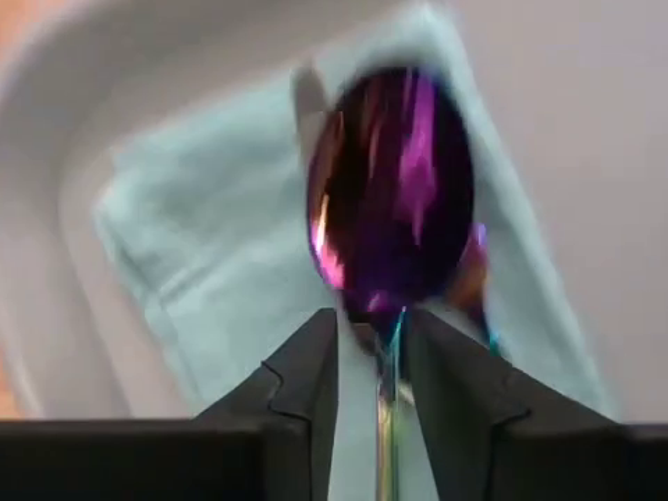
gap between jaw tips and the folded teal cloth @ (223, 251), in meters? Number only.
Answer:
0.058
